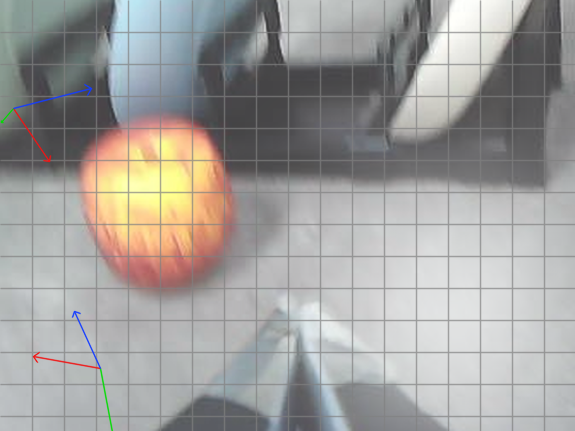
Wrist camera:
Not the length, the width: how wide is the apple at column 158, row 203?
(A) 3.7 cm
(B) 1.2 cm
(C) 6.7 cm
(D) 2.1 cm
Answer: C
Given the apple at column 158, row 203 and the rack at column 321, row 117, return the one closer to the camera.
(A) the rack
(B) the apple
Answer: B
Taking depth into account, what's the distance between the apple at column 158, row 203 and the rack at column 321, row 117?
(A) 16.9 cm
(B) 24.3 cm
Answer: A
